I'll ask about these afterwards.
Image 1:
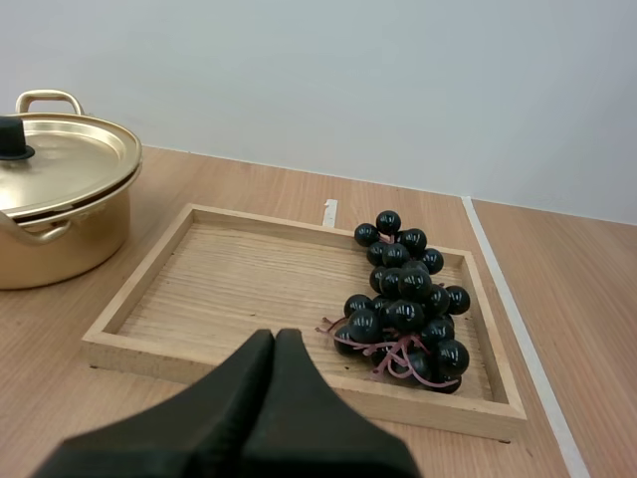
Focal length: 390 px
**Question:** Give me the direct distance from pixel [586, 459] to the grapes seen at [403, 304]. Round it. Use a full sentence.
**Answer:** The Euclidean distance from pixel [586, 459] to the grapes seen at [403, 304] measures 14 centimetres.

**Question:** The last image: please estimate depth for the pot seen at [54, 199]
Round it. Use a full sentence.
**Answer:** The depth of the pot seen at [54, 199] is 24 centimetres.

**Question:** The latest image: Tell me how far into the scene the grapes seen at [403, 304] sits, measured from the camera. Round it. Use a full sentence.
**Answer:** The depth at the grapes seen at [403, 304] is 23 centimetres.

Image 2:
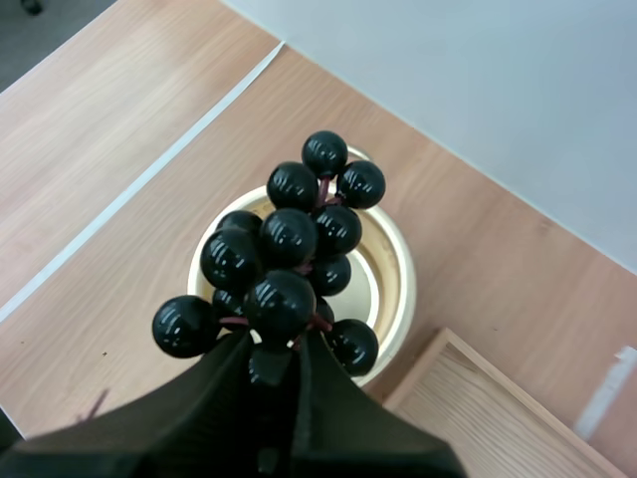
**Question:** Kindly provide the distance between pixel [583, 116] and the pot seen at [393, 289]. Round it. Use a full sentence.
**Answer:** The straight-line distance between pixel [583, 116] and the pot seen at [393, 289] is 17 centimetres.

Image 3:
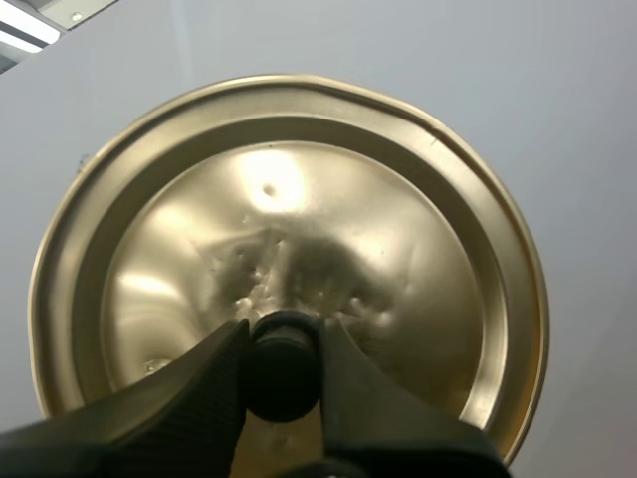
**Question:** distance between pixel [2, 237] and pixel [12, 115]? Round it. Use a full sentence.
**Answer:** Pixel [2, 237] and pixel [12, 115] are 9 centimetres apart.

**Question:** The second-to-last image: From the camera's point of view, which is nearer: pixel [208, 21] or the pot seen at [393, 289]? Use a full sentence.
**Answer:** Between pixel [208, 21] and the pot seen at [393, 289], the lens is nearest to the pot seen at [393, 289].

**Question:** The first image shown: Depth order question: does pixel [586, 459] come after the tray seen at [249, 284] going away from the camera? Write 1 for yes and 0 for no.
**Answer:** 0

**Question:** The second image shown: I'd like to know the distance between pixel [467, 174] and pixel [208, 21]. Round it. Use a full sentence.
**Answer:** In the real scene, pixel [467, 174] and pixel [208, 21] are separated by 36 centimetres, point to point.

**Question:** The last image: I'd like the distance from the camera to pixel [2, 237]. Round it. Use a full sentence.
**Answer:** The range from the camera to pixel [2, 237] is 29 centimetres.

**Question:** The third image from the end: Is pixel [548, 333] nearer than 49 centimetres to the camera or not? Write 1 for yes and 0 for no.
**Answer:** 1

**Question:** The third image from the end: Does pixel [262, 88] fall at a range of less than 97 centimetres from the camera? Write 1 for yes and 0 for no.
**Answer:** 1

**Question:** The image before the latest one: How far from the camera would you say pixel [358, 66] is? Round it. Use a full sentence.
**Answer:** The depth at pixel [358, 66] is 38 centimetres.

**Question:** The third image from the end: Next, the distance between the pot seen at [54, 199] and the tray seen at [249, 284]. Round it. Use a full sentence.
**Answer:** The 3D distance between the pot seen at [54, 199] and the tray seen at [249, 284] comes to 14 centimetres.

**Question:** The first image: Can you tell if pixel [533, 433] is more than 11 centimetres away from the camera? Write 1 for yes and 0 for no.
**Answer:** 1

